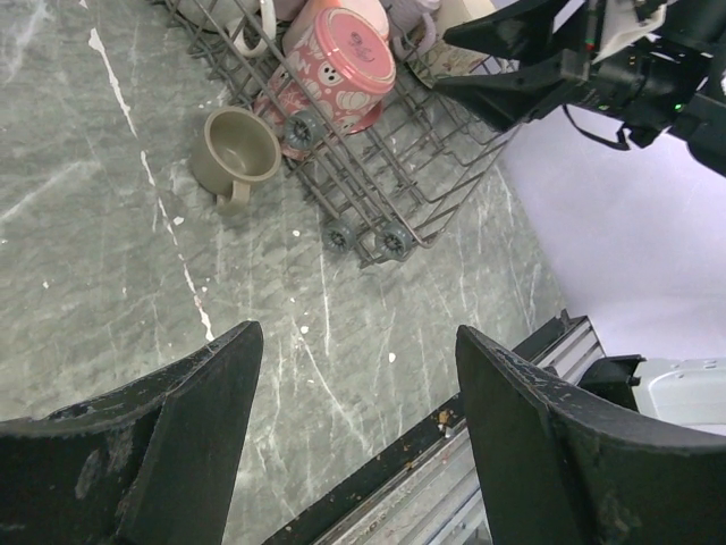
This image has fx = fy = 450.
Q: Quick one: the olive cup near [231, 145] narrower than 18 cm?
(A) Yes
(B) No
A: (A) Yes
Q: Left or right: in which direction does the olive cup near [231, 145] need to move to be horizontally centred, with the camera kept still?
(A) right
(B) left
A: (A) right
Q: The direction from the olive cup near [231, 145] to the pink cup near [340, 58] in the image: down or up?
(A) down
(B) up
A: (B) up
